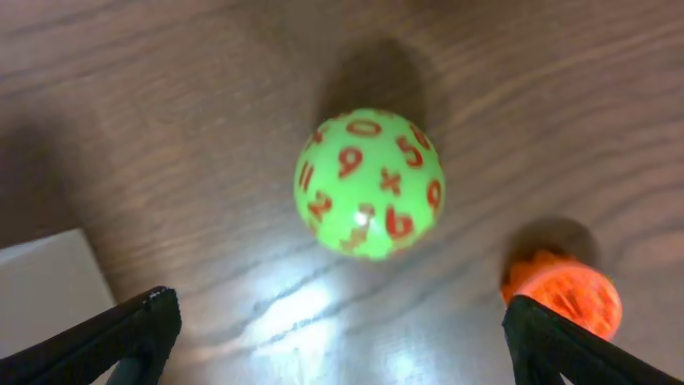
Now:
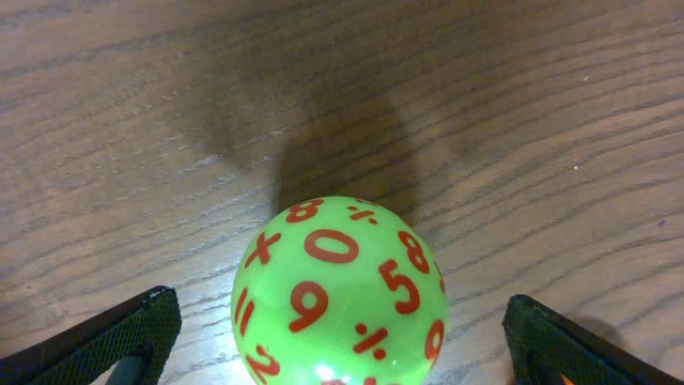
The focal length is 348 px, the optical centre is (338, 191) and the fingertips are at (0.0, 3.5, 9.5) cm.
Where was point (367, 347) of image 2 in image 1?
[388, 184]
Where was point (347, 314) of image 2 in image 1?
[375, 165]
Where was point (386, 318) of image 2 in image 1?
[400, 168]
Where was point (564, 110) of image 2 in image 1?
[536, 51]
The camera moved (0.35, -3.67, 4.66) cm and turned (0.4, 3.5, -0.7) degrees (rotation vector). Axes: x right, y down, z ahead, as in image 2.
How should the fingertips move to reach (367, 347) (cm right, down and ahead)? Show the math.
Match in image 1: (388, 184)
Lens distortion: small
Without the rotation = (388, 184) rotated by (-0.4, -3.5, 0.7) degrees = (367, 187)
Parallax in y = 187 - 347 = -160 px
Pixels from centre = 187 - 191 = -4 px
Depth = (focal length × move down - pixels from centre × move ahead) / parallax = (348 × (-3.67) - (-4) × 4.66) / (-160) = (-1277.16 - (-18.64)) / (-160) = -1258.52 / (-160) = 7.9 cm
Right of the camera = (x - centre x) × depth / focal length = (367 - 338) × 7.9 / 348 = 0.7 cm
Down from the camera = (y - centre y) × depth / focal length = (347 - 191) × 7.9 / 348 = 3.5 cm
Offset = (right, down, depth) - fingertips = (0.7, 3.5, 7.9) - (0.0, 3.5, 9.5) = (0.7, 0.0, -1.6) cm
Would closing now pinch that exact spot? yes
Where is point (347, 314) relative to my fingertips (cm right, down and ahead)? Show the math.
Match in image 1: (375, 165)
Lens distortion: small
Without the rotation = (375, 165) rotated by (-0.4, -3.5, 0.7) degrees = (354, 168)
Parallax in y = 168 - 314 = -146 px
Pixels from centre = 168 - 191 = -23 px
Depth = (focal length × move down - pixels from centre × move ahead) / parallax = (348 × (-3.67) - (-23) × 4.66) / (-146) = (-1277.16 - (-107.18)) / (-146) = -1169.98 / (-146) = 8.0 cm
Right of the camera = (x - centre x) × depth / focal length = (347 - 338) × 8.0 / 348 = 0.2 cm
Down from the camera = (y - centre y) × depth / focal length = (314 - 191) × 8.0 / 348 = 2.8 cm
Offset = (right, down, depth) - fingertips = (0.2, 2.8, 8.0) - (0.0, 3.5, 9.5) = (0.2, -0.7, -1.5) cm
Would closing now pinch that exact spot? maybe
